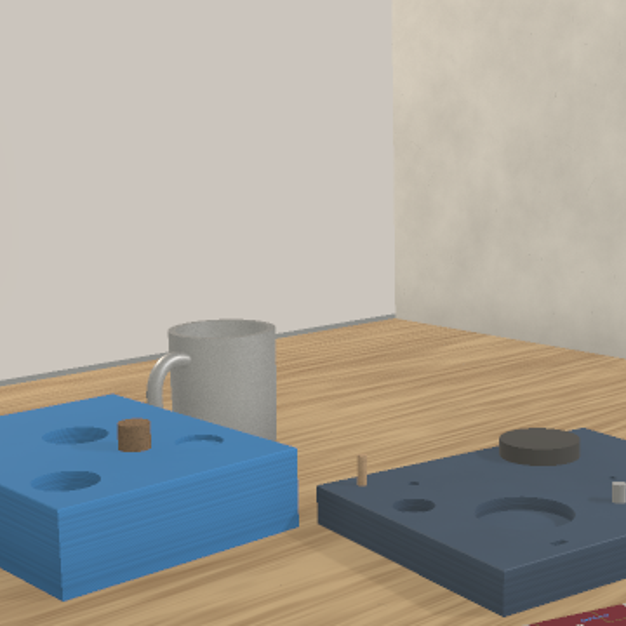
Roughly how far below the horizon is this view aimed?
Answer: approximately 10°
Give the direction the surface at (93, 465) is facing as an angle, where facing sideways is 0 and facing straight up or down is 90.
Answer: approximately 87°
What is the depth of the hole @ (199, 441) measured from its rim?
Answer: approximately 3 millimetres
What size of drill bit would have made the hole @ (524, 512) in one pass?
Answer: approximately 51 millimetres
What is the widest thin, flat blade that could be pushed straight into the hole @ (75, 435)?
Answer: approximately 37 millimetres
